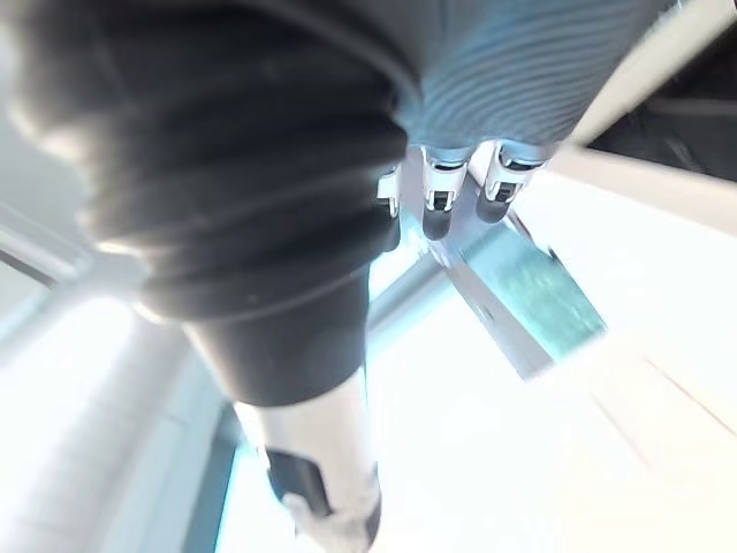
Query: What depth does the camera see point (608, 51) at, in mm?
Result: 64 millimetres from the camera.
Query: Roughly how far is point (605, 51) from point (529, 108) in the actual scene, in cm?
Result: My estimate is 1.7 centimetres.
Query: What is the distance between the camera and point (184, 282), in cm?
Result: It's about 5.2 centimetres away.
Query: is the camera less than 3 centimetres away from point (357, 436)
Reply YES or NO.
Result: NO
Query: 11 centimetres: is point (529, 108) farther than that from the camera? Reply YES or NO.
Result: NO
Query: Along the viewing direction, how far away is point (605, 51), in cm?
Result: It's about 6.4 centimetres away.
